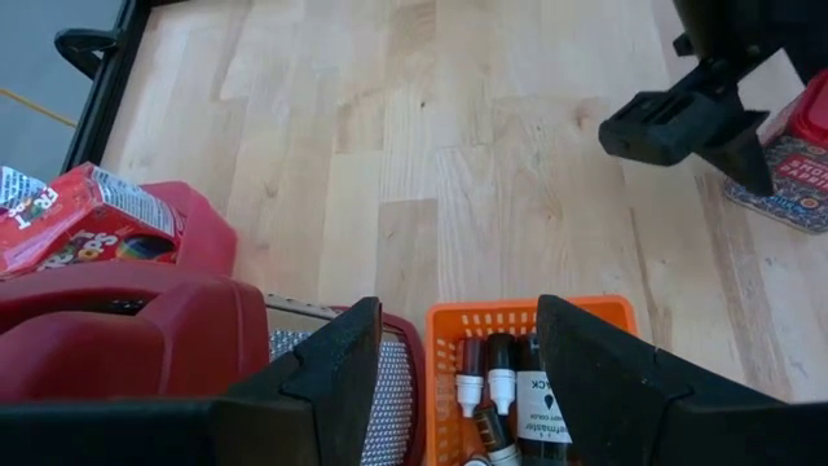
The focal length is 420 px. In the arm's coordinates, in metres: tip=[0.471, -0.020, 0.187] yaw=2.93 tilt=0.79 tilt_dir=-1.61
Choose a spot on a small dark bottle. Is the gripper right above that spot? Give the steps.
Small dark bottle: at (545, 440)
Spot straight below the gripper: (483, 379)
Offset right in the image ≈ 0.032 m
Offset up in the image ≈ -0.034 m
Image right, in the arm's axes = (cos(yaw), sin(yaw)) = (cos(2.93), sin(2.93)) = (-0.978, 0.210)
Image up, in the arm's axes = (-sin(yaw), cos(yaw)) = (-0.210, -0.978)
Move = offset right * image right + offset up * image up = 0.032 * (-0.978, 0.210) + (-0.034) * (-0.210, -0.978) = (-0.024, 0.040) m
Goal = tip + move = (0.471, -0.020) + (-0.024, 0.040) = (0.447, 0.020) m
Length of the move = sqrt((-0.024)^2 + 0.040^2) = 0.047 m
Lined up (within 0.02 m)? 0.047 >= 0.02, so no
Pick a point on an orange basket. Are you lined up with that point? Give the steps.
Orange basket: at (467, 319)
Spot straight below the gripper: (483, 379)
Offset right in the image ≈ -0.006 m
Offset up in the image ≈ 0.032 m
Image right, in the arm's axes = (cos(yaw), sin(yaw)) = (cos(2.93), sin(2.93)) = (-0.978, 0.210)
Image up, in the arm's axes = (-sin(yaw), cos(yaw)) = (-0.210, -0.978)
Move = offset right * image right + offset up * image up = -0.006 * (-0.978, 0.210) + 0.032 * (-0.210, -0.978) = (-0.001, -0.033) m
Goal = tip + move = (0.471, -0.020) + (-0.001, -0.033) = (0.470, -0.053) m
Length of the move = sqrt((-0.001)^2 + (-0.033)^2) = 0.033 m
Lined up (within 0.02 m)? 0.033 >= 0.02, so no
